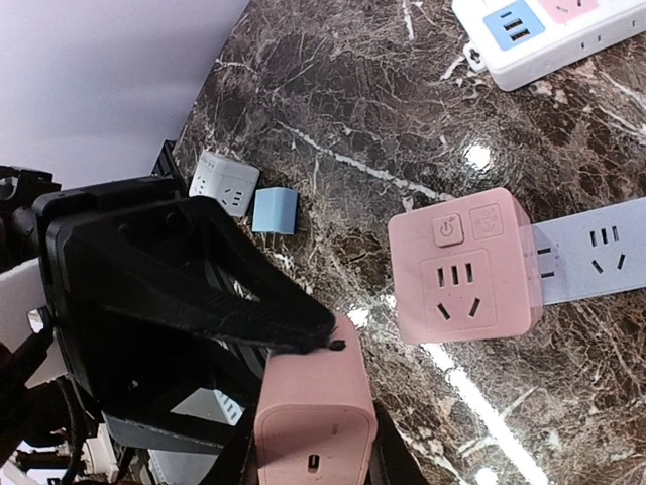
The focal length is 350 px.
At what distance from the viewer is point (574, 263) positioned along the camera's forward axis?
0.142 metres

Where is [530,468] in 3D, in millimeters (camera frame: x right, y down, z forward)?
(138, 143, 158)

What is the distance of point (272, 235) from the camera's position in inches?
14.03

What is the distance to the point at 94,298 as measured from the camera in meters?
0.086

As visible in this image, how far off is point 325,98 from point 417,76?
0.334 feet

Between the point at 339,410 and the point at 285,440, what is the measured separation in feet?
0.049

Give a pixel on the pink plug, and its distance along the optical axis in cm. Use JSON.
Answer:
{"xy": [303, 399], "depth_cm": 6.7}

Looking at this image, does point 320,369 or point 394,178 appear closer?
point 320,369

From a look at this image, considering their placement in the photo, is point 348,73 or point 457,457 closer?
point 457,457

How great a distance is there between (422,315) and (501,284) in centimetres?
3.7

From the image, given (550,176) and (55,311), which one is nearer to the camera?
(55,311)

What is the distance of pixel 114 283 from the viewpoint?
0.083m

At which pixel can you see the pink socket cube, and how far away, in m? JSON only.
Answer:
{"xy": [464, 268], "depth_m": 0.131}

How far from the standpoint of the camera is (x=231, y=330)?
0.083 m

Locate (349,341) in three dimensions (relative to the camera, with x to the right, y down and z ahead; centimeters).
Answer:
(1.0, 2.7, 9.3)

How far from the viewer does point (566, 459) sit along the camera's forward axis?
0.471 feet

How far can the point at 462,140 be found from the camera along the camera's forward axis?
0.221m

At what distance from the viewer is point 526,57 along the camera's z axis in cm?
16.2

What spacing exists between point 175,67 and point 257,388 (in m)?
0.594
